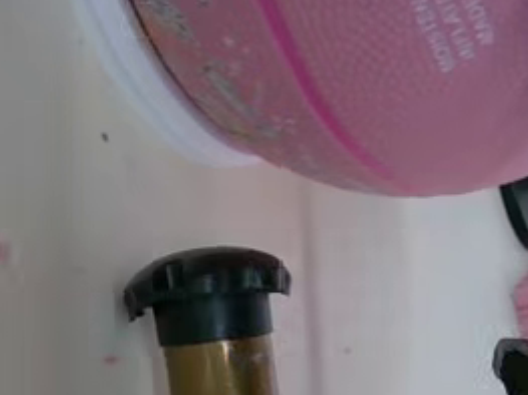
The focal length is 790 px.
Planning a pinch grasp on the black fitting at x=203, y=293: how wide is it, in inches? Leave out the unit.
1.0
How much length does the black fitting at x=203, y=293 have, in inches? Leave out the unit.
1.8
